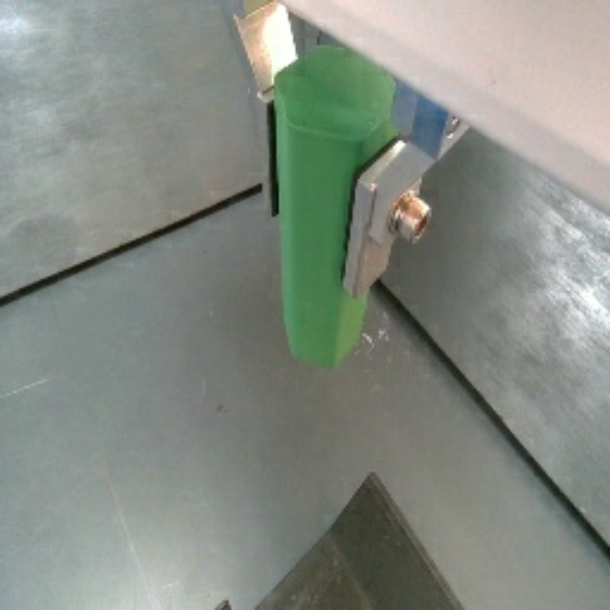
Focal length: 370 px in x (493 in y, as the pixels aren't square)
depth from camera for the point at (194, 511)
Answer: approximately 23 centimeters
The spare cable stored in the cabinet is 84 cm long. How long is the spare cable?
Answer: 84 cm
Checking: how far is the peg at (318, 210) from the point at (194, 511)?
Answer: approximately 17 centimeters
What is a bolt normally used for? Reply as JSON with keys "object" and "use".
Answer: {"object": "bolt", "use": "fastening parts together"}
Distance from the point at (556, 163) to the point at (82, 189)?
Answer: approximately 34 centimeters
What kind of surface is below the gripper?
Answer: A smooth grey surface
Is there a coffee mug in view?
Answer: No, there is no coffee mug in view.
